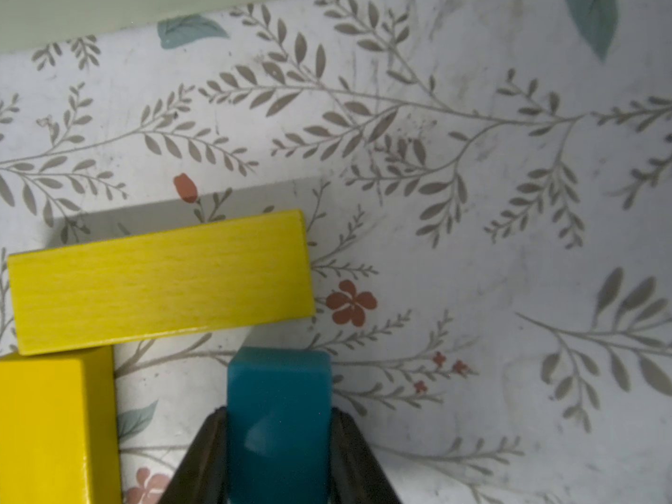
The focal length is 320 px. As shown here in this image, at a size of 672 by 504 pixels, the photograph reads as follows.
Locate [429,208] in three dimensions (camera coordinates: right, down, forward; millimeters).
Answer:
(28, -13, 106)

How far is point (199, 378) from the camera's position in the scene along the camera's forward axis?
0.100m

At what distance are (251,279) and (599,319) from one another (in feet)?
0.351

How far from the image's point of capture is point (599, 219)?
0.112 meters

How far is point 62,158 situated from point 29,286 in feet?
0.135

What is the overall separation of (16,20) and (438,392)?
168mm

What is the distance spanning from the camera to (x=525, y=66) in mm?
108

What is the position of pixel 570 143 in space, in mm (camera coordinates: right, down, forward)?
(70, -31, 110)

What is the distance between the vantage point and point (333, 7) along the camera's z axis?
10.1 centimetres

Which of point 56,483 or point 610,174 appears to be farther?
point 610,174

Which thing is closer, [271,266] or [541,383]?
[271,266]

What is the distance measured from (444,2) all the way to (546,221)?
70 millimetres

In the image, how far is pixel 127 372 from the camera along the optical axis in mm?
97

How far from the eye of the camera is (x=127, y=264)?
3.26 inches

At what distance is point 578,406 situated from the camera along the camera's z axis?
11.3 centimetres

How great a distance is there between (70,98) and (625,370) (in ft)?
0.639

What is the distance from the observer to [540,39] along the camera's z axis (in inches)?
4.26

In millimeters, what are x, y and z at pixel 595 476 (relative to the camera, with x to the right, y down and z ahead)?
(78, 65, 114)

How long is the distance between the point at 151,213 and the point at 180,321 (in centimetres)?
3.7

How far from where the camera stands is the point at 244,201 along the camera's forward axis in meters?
0.100
